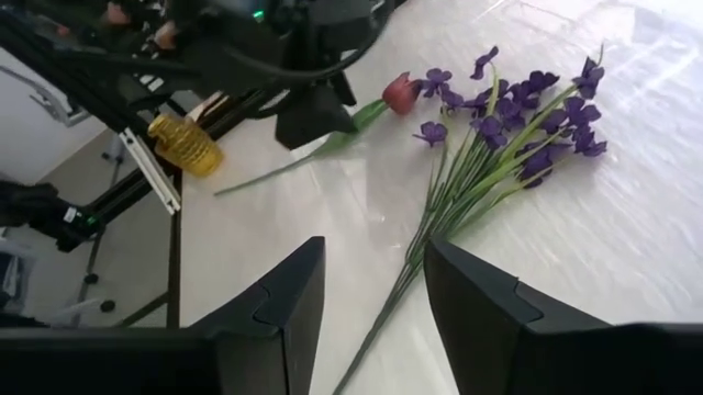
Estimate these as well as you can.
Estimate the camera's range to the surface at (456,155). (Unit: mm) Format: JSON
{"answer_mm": 344}
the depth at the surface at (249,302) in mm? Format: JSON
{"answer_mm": 65}
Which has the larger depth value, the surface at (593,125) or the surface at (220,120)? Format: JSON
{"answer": "surface at (220,120)"}
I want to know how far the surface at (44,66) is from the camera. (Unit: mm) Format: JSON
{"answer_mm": 476}
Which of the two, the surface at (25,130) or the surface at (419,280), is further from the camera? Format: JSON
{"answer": "surface at (25,130)"}
